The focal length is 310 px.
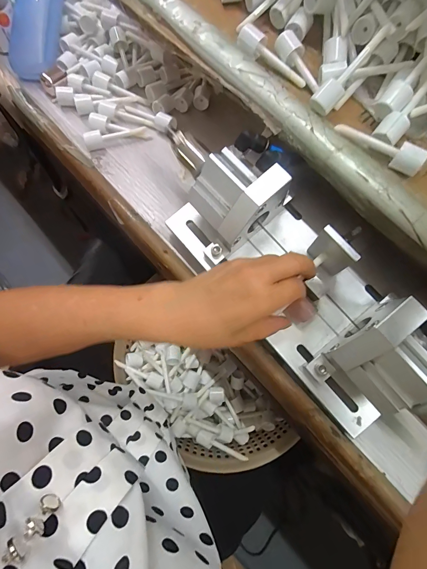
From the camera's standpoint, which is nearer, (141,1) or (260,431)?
(141,1)

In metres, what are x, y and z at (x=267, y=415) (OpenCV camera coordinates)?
(0.084, 0.204, 0.476)

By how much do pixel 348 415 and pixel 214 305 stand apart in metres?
0.173

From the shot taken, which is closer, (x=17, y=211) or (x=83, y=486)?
(x=83, y=486)

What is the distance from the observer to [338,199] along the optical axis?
0.305 metres

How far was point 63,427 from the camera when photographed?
0.676 ft

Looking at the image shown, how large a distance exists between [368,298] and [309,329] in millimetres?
66

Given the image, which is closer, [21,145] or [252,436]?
[252,436]

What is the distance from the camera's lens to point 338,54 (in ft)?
0.886

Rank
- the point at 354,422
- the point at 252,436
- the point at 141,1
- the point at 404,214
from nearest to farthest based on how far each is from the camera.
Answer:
the point at 404,214 → the point at 354,422 → the point at 141,1 → the point at 252,436

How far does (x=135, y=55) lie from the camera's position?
0.429 meters

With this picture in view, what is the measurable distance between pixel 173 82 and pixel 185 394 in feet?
1.405

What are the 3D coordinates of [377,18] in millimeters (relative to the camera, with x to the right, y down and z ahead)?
(145, -236, 270)

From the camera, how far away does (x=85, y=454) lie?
19.7cm

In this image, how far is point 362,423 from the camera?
0.913 ft

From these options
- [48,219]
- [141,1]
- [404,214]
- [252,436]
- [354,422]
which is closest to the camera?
[404,214]

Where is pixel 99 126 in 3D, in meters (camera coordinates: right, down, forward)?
(-0.141, -0.195, 0.377)

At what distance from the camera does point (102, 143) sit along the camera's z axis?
377 mm

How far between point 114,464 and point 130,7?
0.430 meters

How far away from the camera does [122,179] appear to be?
373mm

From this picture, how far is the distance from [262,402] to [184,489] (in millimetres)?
252

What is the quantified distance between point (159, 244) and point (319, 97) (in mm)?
204

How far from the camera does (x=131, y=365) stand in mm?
449
